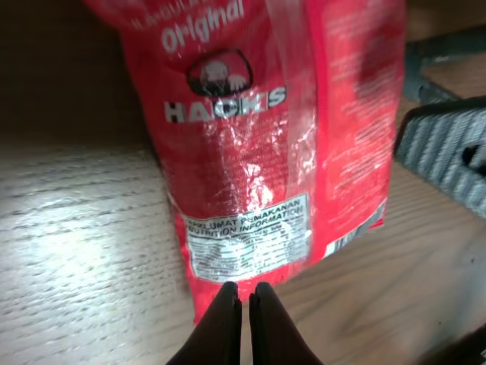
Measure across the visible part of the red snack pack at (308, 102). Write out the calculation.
True span ≈ 8.7 cm
Endpoints: (158, 154), (402, 71)
Span in pixels = √((402 − 158)² + (154 − 71)²) = 258 px
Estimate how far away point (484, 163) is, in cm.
8.0
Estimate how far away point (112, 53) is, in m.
0.096
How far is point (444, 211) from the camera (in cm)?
25.0
